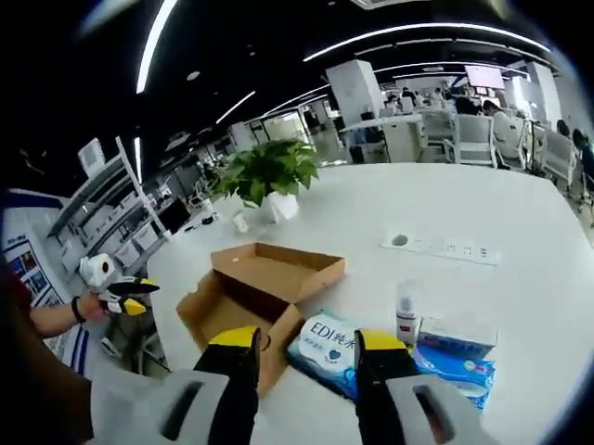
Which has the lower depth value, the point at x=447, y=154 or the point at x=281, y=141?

the point at x=281, y=141

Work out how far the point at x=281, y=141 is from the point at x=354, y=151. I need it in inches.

144.4 inches

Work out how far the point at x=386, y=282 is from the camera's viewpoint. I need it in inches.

14.0 inches

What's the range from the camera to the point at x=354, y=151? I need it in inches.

148.4 inches

